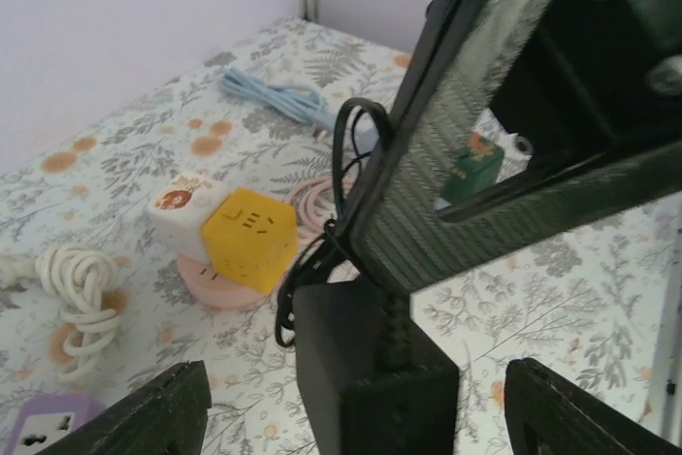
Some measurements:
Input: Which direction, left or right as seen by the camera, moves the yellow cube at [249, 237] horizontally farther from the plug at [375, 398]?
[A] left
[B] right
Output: [A] left
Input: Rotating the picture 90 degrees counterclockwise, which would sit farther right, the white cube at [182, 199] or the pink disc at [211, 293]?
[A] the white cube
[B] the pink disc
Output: [B] the pink disc
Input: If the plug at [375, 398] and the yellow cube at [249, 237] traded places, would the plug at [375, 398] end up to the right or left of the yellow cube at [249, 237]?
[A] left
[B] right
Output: [A] left
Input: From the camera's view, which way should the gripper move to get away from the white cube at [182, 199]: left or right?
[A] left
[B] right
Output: [B] right
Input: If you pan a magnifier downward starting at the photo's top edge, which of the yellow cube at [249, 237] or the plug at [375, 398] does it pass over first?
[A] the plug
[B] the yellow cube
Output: [B] the yellow cube
